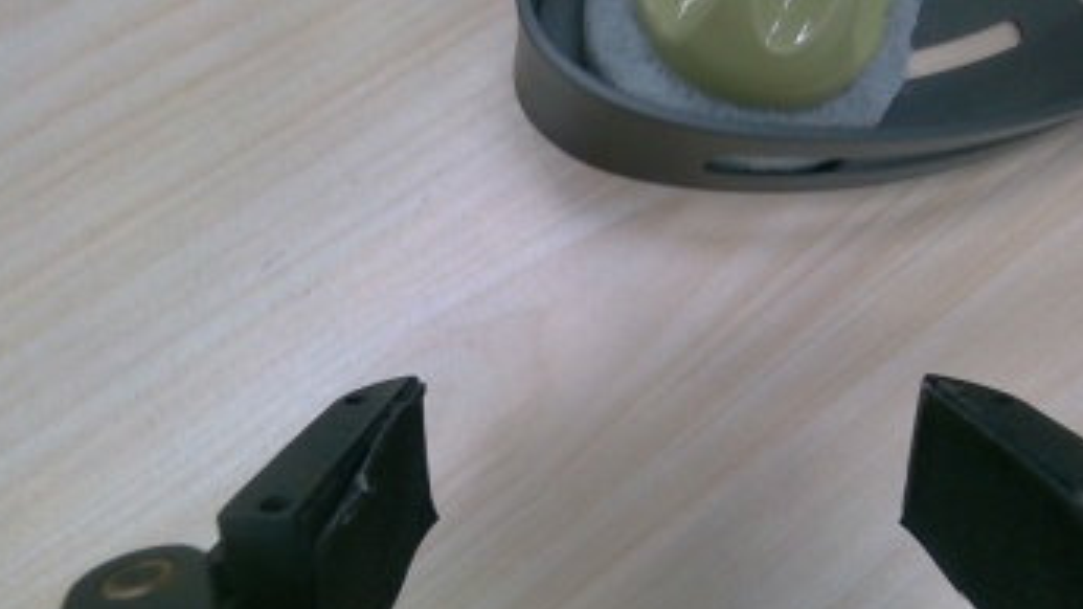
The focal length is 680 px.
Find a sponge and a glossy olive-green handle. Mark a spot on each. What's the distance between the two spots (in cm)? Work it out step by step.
Sponge: pixel (626, 61), depth ≈ 15.3 cm
Glossy olive-green handle: pixel (767, 51), depth ≈ 14.2 cm
Offset in the image plane ≈ 2.9 cm
Depth offset = 15.3 − 14.2 = 1.1 cm
Total distance = √(offset in the image plane² + depth offset²) = √(2.9² + 1.1²) = 3.1 cm
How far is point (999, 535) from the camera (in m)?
0.079
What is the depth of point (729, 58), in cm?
14.5
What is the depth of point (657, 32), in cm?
14.9
